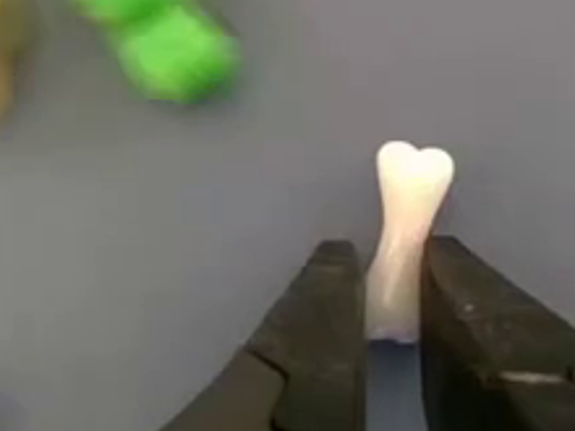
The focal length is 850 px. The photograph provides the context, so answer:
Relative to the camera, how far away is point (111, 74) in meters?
0.116

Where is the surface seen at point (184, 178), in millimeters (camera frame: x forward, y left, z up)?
(115, 14, 5)

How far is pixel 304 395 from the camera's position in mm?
67

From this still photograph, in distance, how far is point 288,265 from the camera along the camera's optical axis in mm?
113

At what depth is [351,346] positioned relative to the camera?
0.251 ft

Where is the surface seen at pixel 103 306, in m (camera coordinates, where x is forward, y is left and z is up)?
(0.114, 0.024, -0.012)

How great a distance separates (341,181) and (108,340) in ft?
0.122

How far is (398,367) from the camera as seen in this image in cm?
11.1

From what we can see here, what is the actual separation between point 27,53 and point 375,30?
0.158 feet

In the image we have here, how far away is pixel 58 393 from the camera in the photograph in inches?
4.47

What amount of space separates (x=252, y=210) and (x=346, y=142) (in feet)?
0.051

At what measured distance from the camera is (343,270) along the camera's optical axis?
0.094 m

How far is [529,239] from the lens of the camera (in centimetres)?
11.1

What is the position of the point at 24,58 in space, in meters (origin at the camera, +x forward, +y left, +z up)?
(0.117, 0.036, 0.022)

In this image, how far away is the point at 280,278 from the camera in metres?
0.113

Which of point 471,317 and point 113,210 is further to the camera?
point 113,210

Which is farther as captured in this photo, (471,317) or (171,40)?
(171,40)

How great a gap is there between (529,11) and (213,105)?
45 millimetres

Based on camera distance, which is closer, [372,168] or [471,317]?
[471,317]

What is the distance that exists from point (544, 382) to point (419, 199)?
4.3 cm

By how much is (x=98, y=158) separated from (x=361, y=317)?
0.163ft
